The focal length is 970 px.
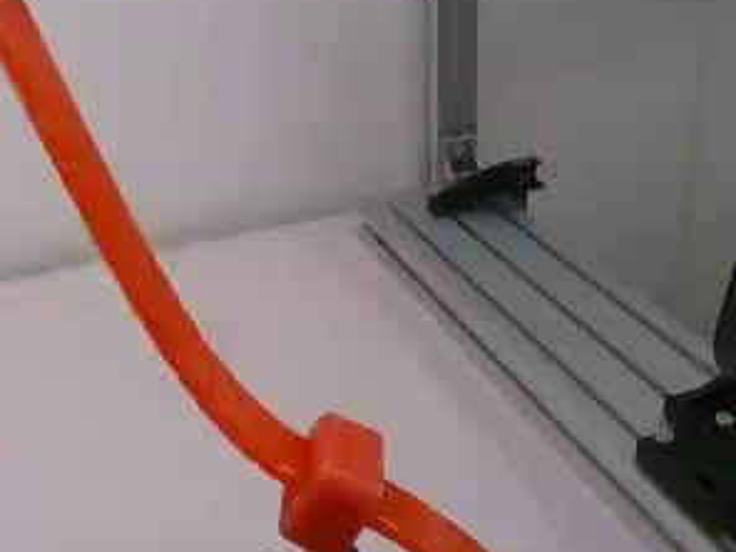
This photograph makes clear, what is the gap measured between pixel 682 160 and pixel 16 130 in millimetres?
673

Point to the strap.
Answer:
(58, 142)

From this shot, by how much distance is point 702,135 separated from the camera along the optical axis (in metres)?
1.036

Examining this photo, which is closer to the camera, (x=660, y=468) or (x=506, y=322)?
(x=660, y=468)

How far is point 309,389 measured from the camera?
2.244 feet

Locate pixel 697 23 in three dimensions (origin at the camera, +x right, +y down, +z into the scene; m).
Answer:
(0.322, -0.248, 0.969)

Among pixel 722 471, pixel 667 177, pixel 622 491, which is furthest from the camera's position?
pixel 667 177

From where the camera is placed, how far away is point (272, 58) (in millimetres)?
873

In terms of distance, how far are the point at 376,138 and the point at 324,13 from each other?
134mm

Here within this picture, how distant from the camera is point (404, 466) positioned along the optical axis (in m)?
0.604

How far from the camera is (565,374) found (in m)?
0.644

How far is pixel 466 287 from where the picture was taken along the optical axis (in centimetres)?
75.9

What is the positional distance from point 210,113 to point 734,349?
22.21 inches

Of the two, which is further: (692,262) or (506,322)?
(692,262)

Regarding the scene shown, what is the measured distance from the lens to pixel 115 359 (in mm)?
727

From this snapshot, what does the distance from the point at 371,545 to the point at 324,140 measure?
1.559ft

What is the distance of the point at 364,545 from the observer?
21.41 inches

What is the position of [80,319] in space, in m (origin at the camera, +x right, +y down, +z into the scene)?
(-0.235, 0.036, 0.781)
